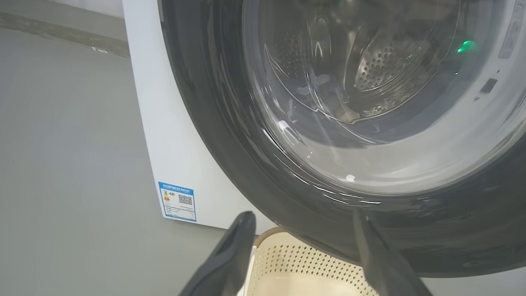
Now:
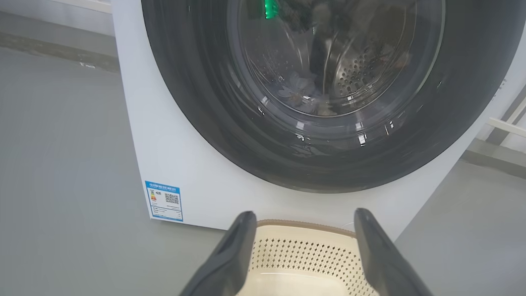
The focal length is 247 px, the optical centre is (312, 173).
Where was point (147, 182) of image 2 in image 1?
[160, 183]
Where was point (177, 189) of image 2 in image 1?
[190, 191]
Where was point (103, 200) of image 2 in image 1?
[115, 196]
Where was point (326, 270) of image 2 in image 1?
[340, 276]
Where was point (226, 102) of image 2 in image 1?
[238, 103]
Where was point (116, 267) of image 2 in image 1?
[128, 267]
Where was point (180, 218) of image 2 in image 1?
[193, 218]
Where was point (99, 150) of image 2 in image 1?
[111, 142]
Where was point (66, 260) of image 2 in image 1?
[78, 258]
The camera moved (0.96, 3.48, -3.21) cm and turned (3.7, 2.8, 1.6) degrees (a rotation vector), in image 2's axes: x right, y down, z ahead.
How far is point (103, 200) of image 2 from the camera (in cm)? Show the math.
In image 1: (115, 196)
Lens distortion: too large to triangulate
Depth by eye ≈ 54.0 cm
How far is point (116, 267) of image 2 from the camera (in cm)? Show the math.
In image 1: (128, 267)
Lens distortion: too large to triangulate
Depth by eye ≈ 44.7 cm
